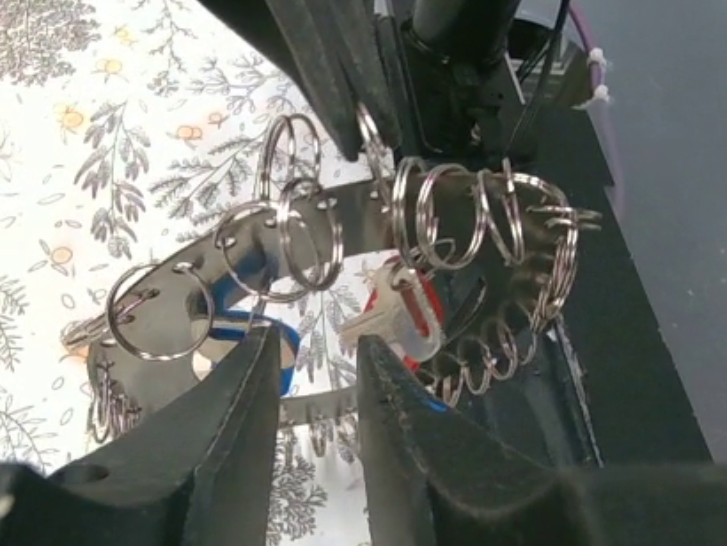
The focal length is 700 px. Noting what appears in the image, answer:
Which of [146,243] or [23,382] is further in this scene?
[146,243]

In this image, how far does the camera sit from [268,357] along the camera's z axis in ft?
0.412

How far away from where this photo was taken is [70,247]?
318mm

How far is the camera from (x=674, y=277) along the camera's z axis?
0.384 m

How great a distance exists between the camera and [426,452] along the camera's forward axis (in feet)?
0.271

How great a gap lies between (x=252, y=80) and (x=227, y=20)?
0.252 metres

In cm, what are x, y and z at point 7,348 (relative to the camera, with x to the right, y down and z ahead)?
(-15.0, 3.2, 28.5)

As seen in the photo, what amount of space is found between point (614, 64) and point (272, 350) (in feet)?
1.423

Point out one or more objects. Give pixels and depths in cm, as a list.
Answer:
- keys [405,312]: 16.9 cm

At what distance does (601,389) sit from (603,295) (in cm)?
5.5

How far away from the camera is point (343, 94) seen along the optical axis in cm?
12.9

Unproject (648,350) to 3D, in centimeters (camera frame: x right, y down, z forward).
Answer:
(14.0, 3.8, 35.0)

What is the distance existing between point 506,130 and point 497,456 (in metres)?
0.352

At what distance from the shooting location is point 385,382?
111 mm

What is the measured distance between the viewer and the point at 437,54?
430mm

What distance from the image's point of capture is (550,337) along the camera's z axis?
0.344m

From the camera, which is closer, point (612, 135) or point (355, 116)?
point (355, 116)
